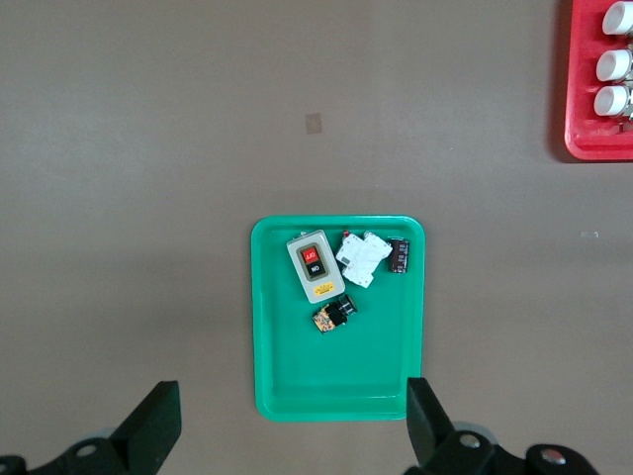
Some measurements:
Along the camera's viewing axis, the green tray @ x=346, y=373 is 63.4 centimetres out.
The breadth of the green tray @ x=346, y=373 is about 26.6 centimetres.
From the viewpoint of this photo, the plain red tray @ x=594, y=138 is 59.1 centimetres away.
In the real scene, the green tray @ x=346, y=373 and the plain red tray @ x=594, y=138 are separated by 54.1 centimetres, point to point.
